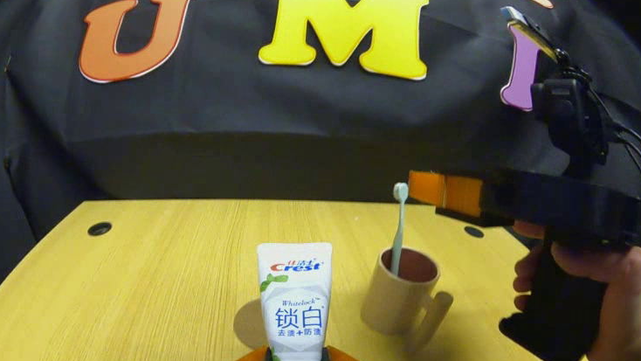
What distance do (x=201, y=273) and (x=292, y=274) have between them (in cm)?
27.0

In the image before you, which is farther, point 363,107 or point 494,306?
point 363,107

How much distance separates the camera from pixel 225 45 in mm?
478

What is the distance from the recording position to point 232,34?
1.551 feet

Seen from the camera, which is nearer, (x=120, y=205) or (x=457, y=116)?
(x=120, y=205)

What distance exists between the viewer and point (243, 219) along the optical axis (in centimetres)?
49.5

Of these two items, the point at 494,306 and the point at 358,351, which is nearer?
the point at 358,351

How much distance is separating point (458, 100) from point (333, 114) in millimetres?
297

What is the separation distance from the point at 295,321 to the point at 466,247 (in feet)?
1.557

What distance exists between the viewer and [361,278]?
36.8cm

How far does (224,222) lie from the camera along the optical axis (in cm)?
47.7

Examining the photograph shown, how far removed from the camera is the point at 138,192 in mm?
528

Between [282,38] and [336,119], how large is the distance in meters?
0.224

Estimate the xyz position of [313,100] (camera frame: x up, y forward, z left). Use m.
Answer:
(0.185, 0.541, 0.011)

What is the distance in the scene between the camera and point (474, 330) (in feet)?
0.898

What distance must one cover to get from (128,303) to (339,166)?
48.3 centimetres

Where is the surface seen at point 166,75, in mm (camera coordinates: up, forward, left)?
(265, 471, 303)

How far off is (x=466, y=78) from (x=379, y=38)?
0.724ft

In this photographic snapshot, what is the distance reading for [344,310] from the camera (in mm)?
303

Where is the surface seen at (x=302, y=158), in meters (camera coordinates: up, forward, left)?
(0.052, 0.572, 0.036)

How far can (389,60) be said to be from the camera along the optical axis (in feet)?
1.719

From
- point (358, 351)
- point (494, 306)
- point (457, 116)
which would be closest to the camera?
point (358, 351)

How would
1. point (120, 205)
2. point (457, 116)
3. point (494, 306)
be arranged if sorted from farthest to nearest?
1. point (457, 116)
2. point (120, 205)
3. point (494, 306)
